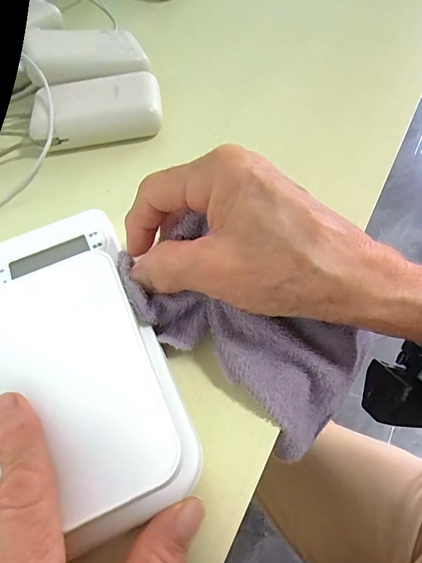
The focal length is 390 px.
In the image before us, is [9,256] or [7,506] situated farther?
[9,256]

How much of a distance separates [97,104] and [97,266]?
0.171 m

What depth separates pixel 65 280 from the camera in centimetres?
21.0

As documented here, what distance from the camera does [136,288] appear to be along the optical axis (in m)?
0.199

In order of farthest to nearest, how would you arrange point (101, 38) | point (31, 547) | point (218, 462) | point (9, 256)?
point (101, 38)
point (9, 256)
point (218, 462)
point (31, 547)

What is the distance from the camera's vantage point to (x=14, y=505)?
0.445 feet

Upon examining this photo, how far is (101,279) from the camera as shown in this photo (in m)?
0.205

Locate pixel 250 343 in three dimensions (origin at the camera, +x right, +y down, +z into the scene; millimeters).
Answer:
(20, 31, 196)

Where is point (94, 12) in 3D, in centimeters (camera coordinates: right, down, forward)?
(-14.7, -34.2, 49.7)

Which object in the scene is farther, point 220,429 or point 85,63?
point 85,63

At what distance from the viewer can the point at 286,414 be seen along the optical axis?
19.0 cm

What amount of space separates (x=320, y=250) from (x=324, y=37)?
0.700 meters

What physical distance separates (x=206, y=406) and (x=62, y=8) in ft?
1.790

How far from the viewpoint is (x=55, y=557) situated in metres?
0.131

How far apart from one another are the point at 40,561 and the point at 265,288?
12.3 centimetres

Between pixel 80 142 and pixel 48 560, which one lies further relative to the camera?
pixel 80 142

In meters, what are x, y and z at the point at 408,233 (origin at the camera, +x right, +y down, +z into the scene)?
(0.617, -0.151, 1.224)

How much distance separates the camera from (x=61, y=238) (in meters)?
0.245

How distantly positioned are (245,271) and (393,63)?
811mm

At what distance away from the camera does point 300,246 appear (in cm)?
15.9

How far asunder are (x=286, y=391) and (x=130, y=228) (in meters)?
0.115

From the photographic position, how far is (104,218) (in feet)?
0.818

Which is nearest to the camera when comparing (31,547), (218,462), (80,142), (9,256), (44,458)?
(31,547)
